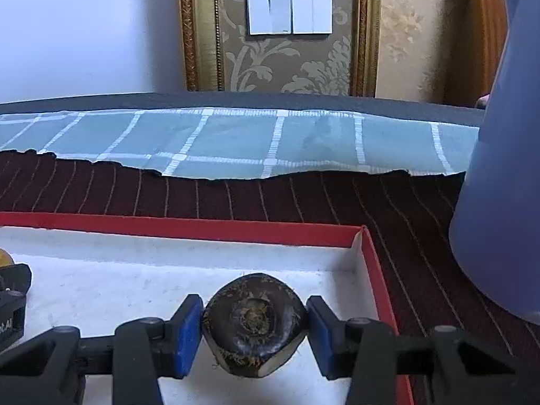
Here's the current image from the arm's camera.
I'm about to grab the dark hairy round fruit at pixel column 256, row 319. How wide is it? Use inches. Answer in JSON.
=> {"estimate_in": 1.4}
